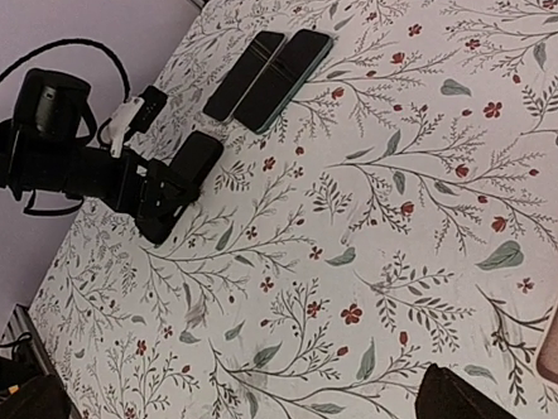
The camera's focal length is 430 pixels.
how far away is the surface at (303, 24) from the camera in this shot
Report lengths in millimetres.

537 millimetres.

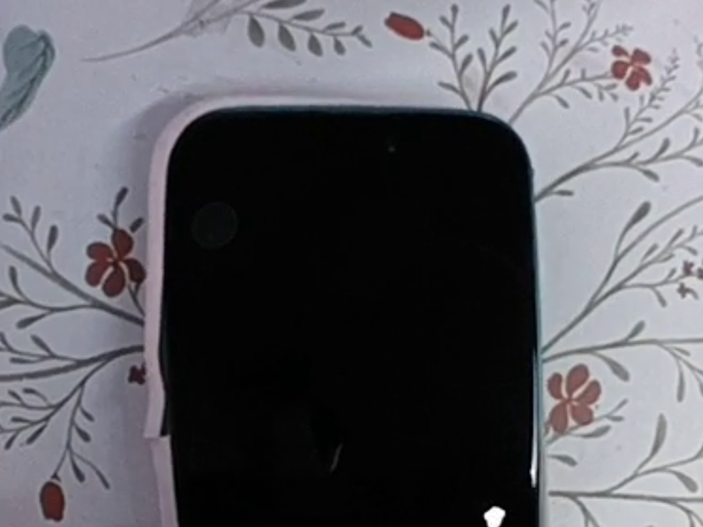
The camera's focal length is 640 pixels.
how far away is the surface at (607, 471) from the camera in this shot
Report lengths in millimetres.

138 millimetres.

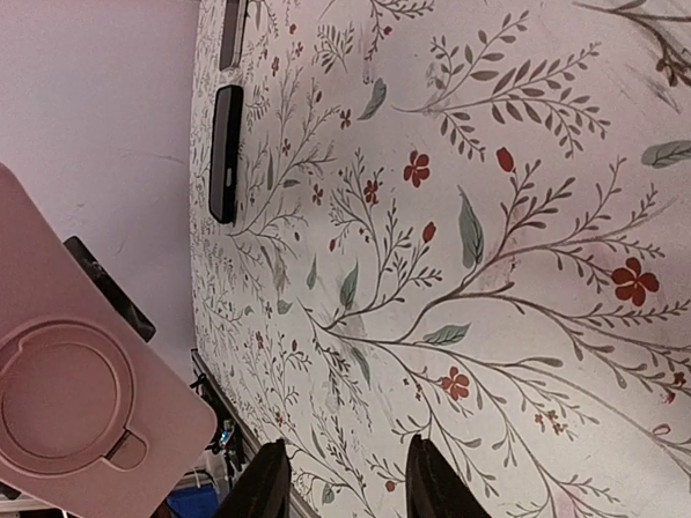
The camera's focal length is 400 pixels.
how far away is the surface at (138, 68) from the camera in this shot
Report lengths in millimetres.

613 millimetres.

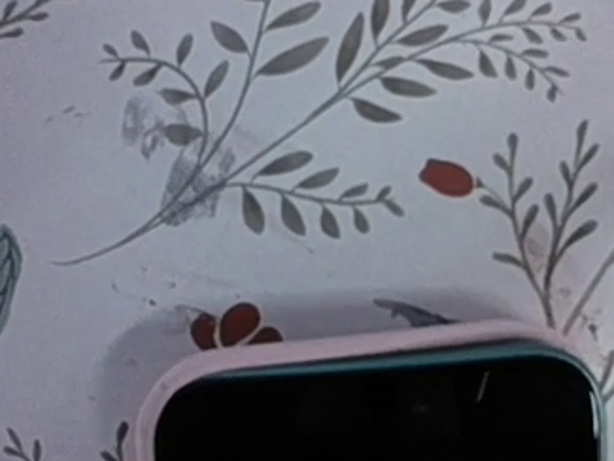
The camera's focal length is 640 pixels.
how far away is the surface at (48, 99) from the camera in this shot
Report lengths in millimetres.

115 millimetres.

